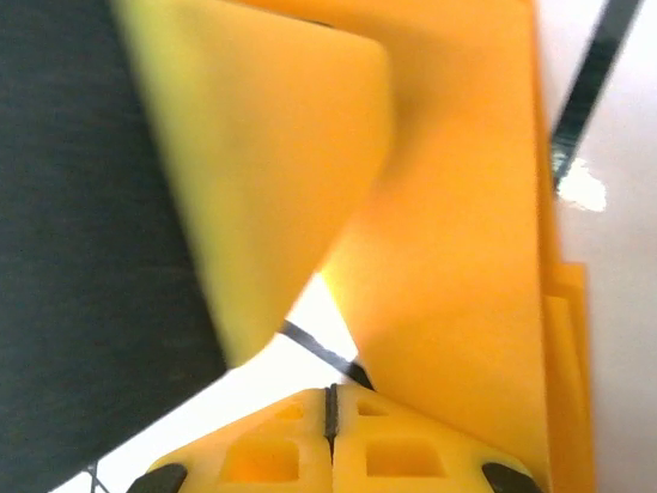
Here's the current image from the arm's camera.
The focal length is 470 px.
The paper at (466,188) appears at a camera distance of 7.4 cm.
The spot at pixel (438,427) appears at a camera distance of 7.3 cm.
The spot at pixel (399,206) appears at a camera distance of 8.0 cm.
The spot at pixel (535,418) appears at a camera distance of 7.3 cm.
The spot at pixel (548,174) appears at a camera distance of 6.9 cm.
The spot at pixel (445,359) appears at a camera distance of 8.0 cm.
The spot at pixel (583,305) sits 6.9 cm from the camera.
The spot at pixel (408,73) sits 7.5 cm from the camera.
